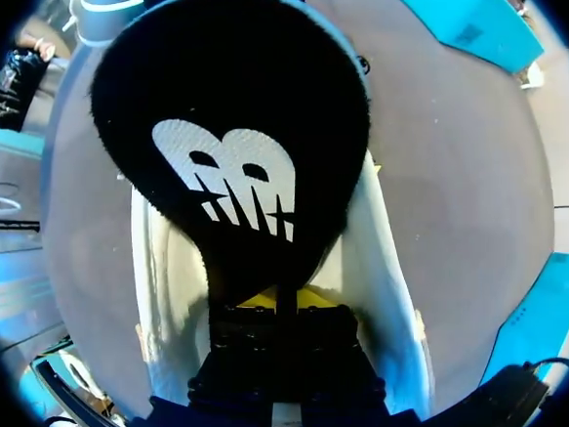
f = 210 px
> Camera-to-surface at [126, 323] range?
roughly 138 mm
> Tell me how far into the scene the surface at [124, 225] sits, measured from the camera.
roughly 139 mm
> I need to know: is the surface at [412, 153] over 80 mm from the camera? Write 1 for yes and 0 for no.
1
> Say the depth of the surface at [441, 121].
roughly 136 mm
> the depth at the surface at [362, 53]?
roughly 137 mm
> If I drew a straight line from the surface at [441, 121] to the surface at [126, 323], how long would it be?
roughly 364 mm
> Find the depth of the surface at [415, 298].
roughly 136 mm
